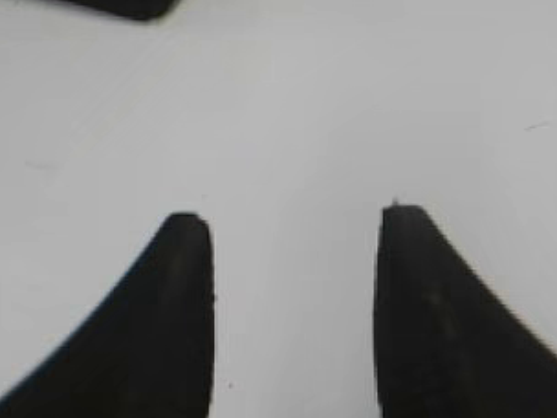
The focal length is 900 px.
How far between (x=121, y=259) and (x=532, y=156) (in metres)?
0.170

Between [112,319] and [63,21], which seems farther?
[63,21]

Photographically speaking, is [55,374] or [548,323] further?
[548,323]

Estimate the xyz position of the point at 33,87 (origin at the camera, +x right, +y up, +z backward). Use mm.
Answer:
(-101, 51, -374)

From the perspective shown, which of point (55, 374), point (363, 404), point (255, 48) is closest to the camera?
point (55, 374)

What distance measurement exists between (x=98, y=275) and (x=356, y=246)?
0.097 metres

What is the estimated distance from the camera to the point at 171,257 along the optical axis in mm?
103

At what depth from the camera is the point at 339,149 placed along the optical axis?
367 mm

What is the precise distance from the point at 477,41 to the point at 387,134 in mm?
65

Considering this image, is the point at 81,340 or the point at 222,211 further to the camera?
the point at 222,211

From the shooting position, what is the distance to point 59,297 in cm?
33.7

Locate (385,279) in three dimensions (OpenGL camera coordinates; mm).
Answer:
(13, -9, -111)

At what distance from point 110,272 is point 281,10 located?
0.139m

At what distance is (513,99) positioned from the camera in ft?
1.247

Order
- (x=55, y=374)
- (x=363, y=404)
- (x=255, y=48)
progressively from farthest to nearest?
(x=255, y=48) > (x=363, y=404) > (x=55, y=374)

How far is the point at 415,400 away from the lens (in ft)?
0.327

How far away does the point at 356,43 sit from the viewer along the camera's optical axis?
0.389 m

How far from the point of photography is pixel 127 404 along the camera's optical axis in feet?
0.254

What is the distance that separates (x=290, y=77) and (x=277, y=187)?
0.172 feet

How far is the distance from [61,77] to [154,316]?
0.303 metres

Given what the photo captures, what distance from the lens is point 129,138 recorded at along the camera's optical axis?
14.40 inches

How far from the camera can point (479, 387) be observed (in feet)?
0.265

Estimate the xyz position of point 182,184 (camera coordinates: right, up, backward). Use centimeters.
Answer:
(-3.8, 1.0, -35.8)
